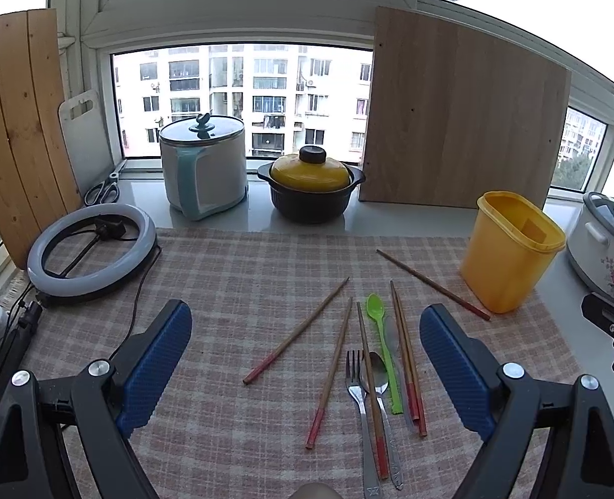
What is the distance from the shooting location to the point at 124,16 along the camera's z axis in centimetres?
42.6

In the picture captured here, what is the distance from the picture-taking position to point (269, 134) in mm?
699

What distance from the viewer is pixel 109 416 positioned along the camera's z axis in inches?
2.19

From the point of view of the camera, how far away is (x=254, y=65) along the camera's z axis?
0.59 m

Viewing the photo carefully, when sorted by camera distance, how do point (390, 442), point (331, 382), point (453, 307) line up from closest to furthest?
point (390, 442)
point (331, 382)
point (453, 307)

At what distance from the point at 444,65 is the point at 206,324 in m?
0.63

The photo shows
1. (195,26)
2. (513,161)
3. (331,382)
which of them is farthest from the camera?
(513,161)

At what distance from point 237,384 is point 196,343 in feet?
0.25

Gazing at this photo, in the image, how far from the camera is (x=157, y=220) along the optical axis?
1.777 feet

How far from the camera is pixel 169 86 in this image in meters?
0.60

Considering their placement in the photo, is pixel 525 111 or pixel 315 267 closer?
pixel 315 267

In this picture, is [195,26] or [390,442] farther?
[195,26]

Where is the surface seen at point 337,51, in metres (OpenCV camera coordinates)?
(0.068, -0.430, 0.576)

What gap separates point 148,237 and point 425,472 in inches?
19.66

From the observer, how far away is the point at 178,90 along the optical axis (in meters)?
0.61

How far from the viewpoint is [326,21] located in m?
0.47

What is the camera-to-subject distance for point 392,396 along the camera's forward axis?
1.025 feet

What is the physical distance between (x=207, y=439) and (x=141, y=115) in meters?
0.72

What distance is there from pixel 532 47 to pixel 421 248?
2.075ft

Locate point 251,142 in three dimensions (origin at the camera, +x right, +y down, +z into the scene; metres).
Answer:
(-0.135, -0.256, 0.708)

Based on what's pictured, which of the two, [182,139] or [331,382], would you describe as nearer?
[331,382]

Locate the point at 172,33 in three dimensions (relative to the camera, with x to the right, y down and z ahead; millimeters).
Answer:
(-276, -434, 472)

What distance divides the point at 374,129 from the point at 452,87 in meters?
0.20
